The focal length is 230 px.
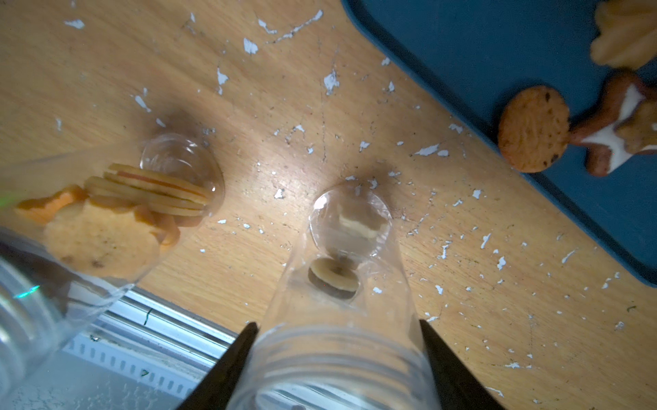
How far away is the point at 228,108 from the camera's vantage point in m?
0.15

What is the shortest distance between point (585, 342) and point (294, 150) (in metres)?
0.29

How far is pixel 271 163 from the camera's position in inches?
6.22

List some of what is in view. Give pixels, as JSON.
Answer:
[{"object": "jar", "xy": [341, 244]}]

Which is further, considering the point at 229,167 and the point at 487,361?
the point at 487,361

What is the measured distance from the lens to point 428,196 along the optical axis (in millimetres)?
159

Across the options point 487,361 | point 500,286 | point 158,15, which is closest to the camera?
point 158,15

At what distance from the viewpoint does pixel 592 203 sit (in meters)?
0.15

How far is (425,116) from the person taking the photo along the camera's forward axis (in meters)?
0.14

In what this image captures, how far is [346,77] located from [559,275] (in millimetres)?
208

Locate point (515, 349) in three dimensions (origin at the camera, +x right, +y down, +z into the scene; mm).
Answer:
(166, 124, 209)

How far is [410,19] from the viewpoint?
0.12 meters

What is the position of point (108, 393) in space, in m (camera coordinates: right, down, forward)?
(-0.273, 0.216, 0.280)

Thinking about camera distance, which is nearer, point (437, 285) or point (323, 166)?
point (323, 166)

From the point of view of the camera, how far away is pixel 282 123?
14.7cm

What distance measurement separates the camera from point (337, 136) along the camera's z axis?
0.485 ft

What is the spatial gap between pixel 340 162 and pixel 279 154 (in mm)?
42

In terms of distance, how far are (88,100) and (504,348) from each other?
1.220 feet
